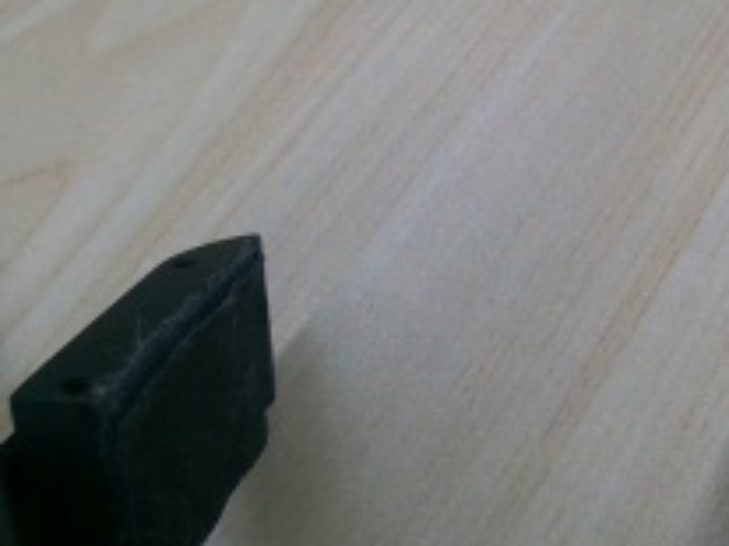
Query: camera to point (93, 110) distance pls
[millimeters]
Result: 135 millimeters
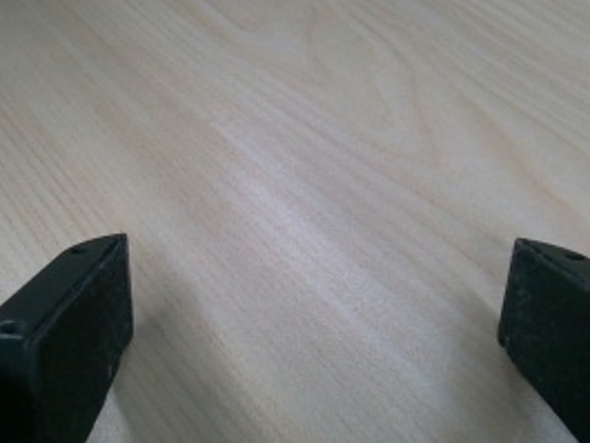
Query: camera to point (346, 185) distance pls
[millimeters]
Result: 124 millimeters
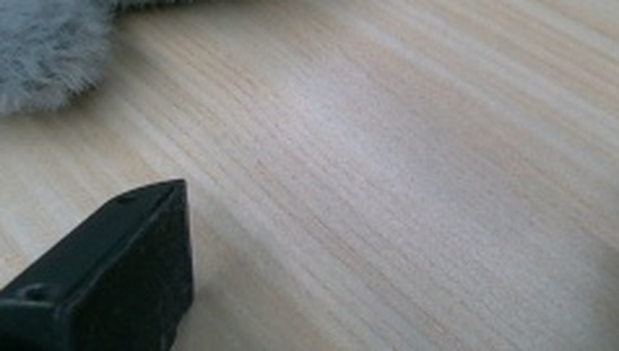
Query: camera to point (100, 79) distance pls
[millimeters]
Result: 126 millimeters
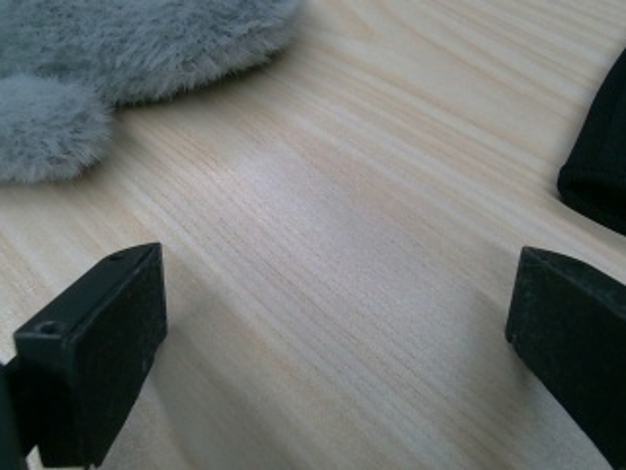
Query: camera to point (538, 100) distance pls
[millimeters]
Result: 144 millimeters
